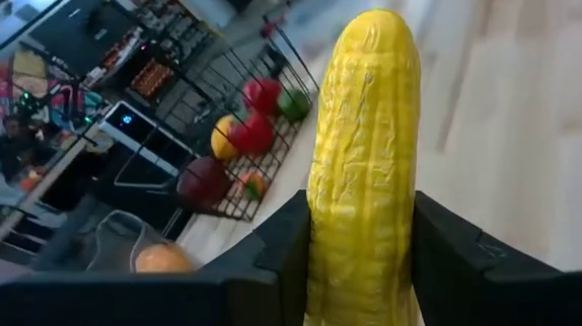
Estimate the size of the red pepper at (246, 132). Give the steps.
True size ≈ 6.4 cm
Opposite edges: (229, 132), (273, 132)
Apparent size = 273 − 229 = 44 px
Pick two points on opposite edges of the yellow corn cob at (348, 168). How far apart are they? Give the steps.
True size ≈ 2.7 cm
Opposite edges: (312, 167), (414, 170)
Apparent size = √((414 − 312)² + (170 − 167)²) = 102 px
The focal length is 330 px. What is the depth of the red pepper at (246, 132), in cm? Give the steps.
Distance from the camera = focal length × true size ÷ apparent size = 330 × 6.4 ÷ 44 = 48.0 cm
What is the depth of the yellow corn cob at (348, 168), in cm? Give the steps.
Distance from the camera = focal length × true size ÷ apparent size = 330 × 2.7 ÷ 102 = 8.7 cm
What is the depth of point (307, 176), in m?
0.41
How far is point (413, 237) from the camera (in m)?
0.09
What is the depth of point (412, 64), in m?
0.09
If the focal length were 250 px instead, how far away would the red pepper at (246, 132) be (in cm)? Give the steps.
Distance from the camera = focal length × true size ÷ apparent size = 250 × 6.4 ÷ 44 = 36.4 cm
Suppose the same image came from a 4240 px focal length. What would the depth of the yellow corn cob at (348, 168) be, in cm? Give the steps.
Distance from the camera = focal length × true size ÷ apparent size = 4240 × 2.7 ÷ 102 = 112.2 cm
